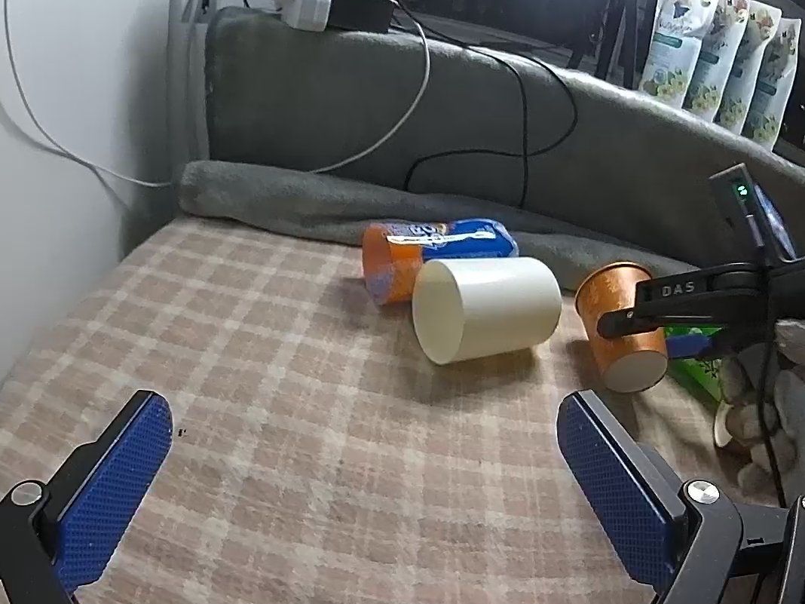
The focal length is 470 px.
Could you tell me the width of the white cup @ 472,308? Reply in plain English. 3 inches
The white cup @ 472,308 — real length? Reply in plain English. Looks like 4 inches.
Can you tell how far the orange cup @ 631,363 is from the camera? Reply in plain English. Approximately 11 inches.
